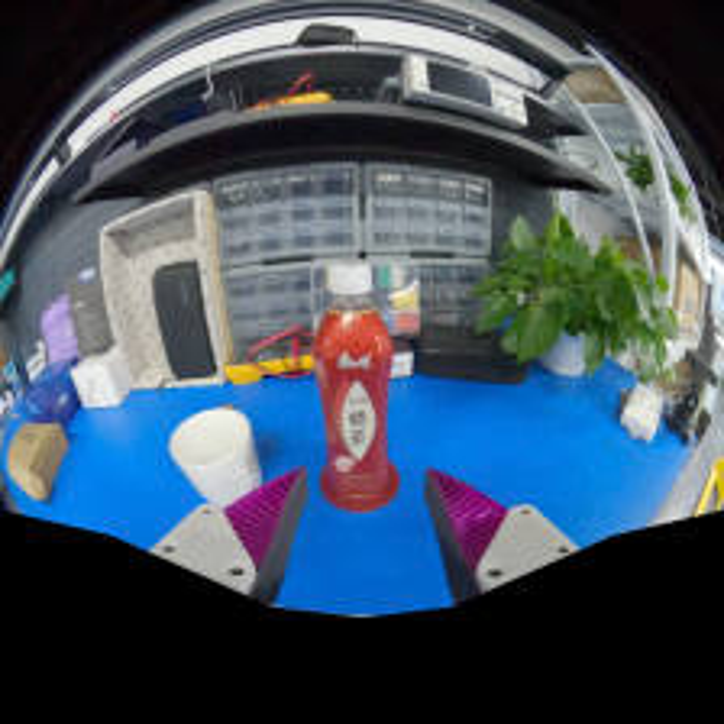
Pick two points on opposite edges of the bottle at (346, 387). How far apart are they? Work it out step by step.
Physical size ≈ 4.9 cm
Endpoints: (322, 388), (386, 386)
Apparent size = √((386 - 322)² + (388 - 386)²) = 64 px
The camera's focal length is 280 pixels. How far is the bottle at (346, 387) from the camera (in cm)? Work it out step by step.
Distance from the camera = focal length · physical size / apparent size = 280 · 4.9 / 64 = 21.4 cm
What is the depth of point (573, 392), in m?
0.426
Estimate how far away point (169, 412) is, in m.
0.402
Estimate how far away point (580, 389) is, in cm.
43.4
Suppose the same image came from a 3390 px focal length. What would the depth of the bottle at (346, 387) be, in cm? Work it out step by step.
Distance from the camera = focal length · physical size / apparent size = 3390 · 4.9 / 64 = 259.5 cm
